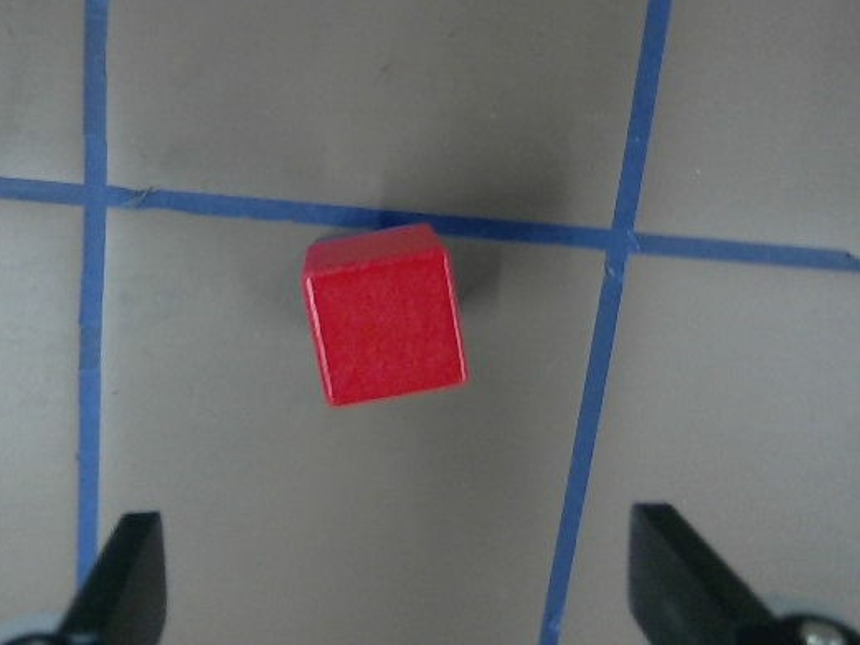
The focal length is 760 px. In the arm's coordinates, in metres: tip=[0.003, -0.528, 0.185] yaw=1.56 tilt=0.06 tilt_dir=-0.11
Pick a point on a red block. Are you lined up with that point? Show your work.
Red block: pixel (377, 289)
Where the gripper would land: (372, 369)
Error right in the image ≈ 0.002 m
Error up in the image ≈ 0.029 m
Image right, in the arm's axes = (cos(yaw), sin(yaw)) = (cos(1.56), sin(1.56)) = (0.011, 1.000)
Image up, in the arm's axes = (-sin(yaw), cos(yaw)) = (-1.000, 0.011)
Move = error right × image right + error up × image up = 0.002 × (0.011, 1.000) + 0.029 × (-1.000, 0.011) = (-0.029, 0.002) m
Target = tip + move = (0.003, -0.528) + (-0.029, 0.002) = (-0.026, -0.526) m
Distance to move = √((-0.029)² + 0.002²) = 0.029 m
Lined up (within 0.02 m)? 0.029 ≥ 0.02, so no
